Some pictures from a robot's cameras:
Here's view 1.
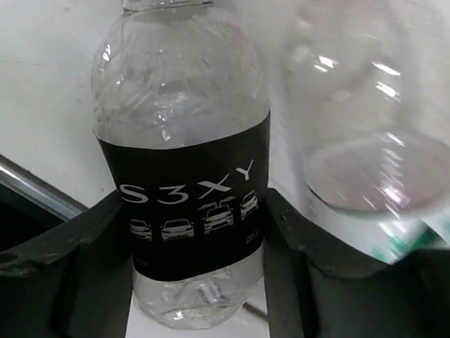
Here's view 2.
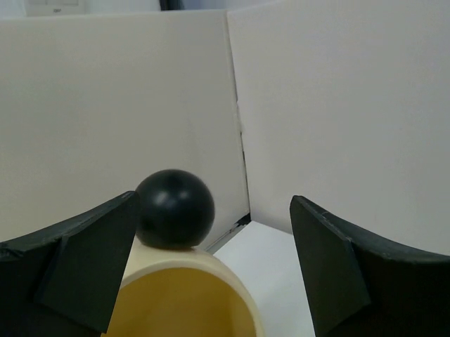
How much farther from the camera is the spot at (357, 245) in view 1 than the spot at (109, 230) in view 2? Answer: 4.0 cm.
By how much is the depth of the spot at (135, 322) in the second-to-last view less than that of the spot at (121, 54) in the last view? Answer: 22.6 cm.
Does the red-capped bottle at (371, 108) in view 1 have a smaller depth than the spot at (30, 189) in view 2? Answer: Yes.
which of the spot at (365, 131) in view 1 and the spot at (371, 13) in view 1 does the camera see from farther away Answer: The spot at (365, 131) in view 1.
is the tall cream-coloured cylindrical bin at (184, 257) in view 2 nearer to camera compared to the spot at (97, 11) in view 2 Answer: Yes.
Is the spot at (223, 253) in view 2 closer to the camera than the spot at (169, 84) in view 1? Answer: No.
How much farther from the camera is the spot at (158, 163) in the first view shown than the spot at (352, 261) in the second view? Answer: 2.1 cm.
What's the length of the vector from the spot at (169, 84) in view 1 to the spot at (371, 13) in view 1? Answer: 10.4 cm.
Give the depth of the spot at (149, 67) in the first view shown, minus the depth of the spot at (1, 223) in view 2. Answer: -29.8 cm.
